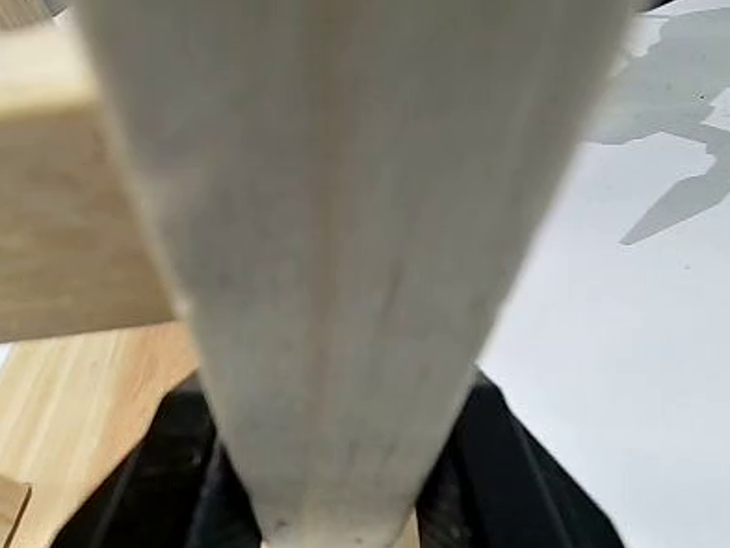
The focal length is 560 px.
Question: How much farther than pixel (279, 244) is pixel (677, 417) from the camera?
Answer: 11.8 centimeters

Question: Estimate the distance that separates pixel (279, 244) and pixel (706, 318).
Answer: 19.0 centimeters

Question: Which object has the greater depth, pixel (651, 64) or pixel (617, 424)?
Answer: pixel (651, 64)

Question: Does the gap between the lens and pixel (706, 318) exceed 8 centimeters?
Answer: yes

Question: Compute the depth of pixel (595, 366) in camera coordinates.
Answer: 18.1 centimeters

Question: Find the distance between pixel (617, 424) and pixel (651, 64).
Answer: 25.1 centimeters

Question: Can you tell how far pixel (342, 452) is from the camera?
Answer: 5.9 centimeters

